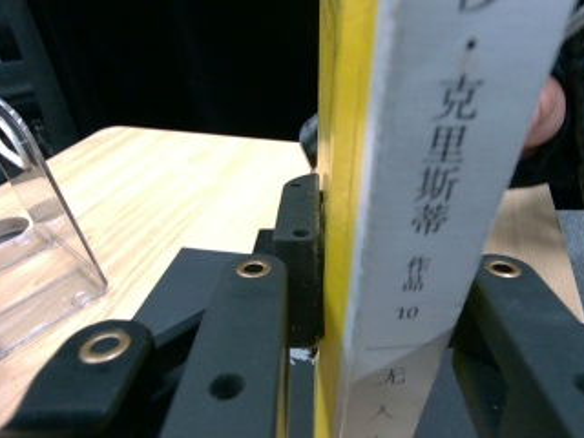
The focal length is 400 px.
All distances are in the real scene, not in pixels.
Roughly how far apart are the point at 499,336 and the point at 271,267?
0.135 feet

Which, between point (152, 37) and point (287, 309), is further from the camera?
point (152, 37)

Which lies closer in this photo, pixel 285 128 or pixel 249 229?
pixel 249 229

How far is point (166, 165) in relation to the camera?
500 millimetres

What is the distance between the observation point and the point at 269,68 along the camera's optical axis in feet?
3.879

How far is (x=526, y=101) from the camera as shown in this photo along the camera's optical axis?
0.144 feet

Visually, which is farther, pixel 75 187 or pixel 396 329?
pixel 75 187

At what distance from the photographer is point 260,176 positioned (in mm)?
459

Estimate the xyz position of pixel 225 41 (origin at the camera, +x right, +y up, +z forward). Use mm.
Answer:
(-195, 528, 1193)

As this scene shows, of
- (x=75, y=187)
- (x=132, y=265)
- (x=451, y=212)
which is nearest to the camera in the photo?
(x=451, y=212)

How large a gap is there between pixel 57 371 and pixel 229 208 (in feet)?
1.172

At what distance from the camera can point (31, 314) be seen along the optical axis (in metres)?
0.312

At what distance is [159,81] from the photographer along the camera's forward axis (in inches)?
54.39

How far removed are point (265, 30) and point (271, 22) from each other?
0.092 feet

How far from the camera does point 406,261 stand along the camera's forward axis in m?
0.058

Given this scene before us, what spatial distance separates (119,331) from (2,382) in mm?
272

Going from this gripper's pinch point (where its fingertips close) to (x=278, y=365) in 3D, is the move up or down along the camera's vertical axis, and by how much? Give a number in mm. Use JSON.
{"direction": "down", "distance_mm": 18}

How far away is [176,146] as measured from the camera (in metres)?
0.541

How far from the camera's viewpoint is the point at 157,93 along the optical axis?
1420 mm

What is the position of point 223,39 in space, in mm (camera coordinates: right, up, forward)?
(-200, 533, 1193)

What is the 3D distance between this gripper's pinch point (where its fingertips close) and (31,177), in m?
0.281

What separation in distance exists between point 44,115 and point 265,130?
2.493 ft

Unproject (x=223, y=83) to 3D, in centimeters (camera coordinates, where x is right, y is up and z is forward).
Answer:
(-21.5, 43.3, 128.3)

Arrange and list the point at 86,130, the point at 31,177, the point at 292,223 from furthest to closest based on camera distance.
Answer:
the point at 86,130, the point at 31,177, the point at 292,223

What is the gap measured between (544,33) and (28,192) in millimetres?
382

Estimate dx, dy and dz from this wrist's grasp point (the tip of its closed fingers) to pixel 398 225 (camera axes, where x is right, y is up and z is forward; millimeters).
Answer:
(-5, 1, -56)

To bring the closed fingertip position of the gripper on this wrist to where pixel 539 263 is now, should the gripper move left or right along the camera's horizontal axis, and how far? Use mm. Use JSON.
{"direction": "right", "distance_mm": 181}
